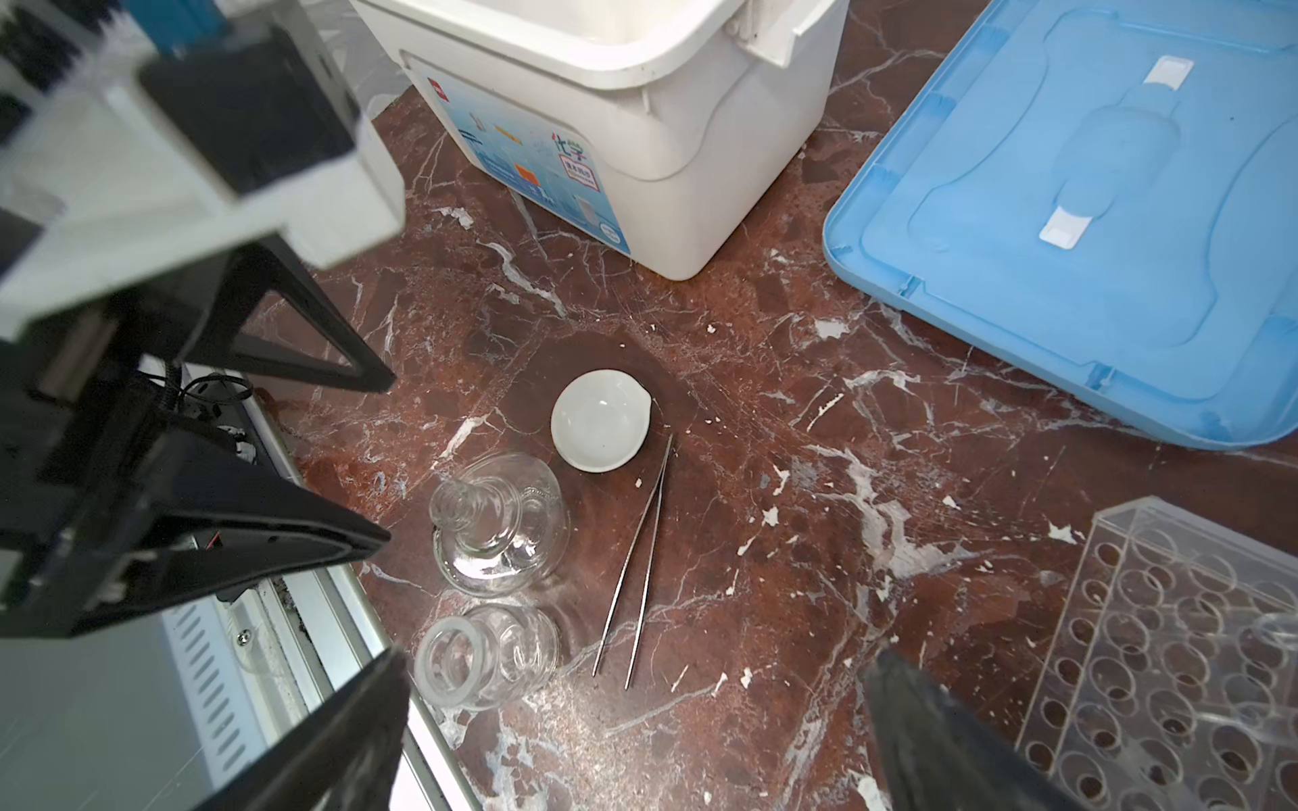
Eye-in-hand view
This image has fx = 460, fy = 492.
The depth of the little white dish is 0.304 m.
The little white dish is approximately 0.066 m in width.
